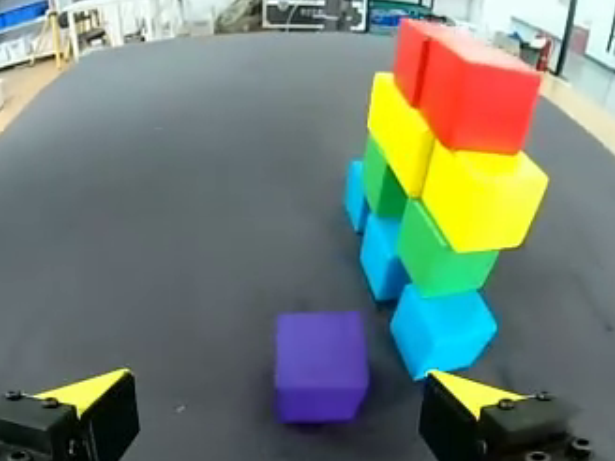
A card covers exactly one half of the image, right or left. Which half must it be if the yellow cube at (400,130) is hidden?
right
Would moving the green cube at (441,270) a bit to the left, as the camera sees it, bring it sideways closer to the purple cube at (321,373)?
yes
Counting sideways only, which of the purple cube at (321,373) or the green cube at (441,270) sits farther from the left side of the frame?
the green cube
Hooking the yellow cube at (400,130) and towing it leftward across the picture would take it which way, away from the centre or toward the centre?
toward the centre
